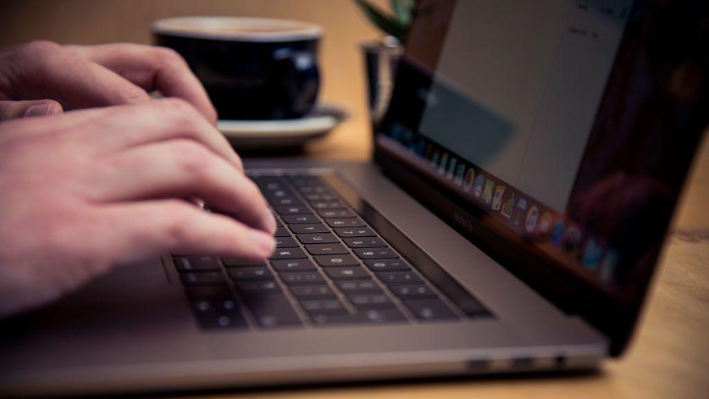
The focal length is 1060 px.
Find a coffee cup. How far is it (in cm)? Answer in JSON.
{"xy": [248, 63], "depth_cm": 65.0}
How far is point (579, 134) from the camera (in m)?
0.426
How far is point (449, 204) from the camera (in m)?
0.511
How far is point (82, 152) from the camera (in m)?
0.383
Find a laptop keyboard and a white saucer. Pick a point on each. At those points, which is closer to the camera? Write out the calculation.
Laptop keyboard: at (313, 271), depth ≈ 42.2 cm
White saucer: at (282, 129), depth ≈ 63.8 cm
Comparison: 42.2 < 63.8
Answer: laptop keyboard
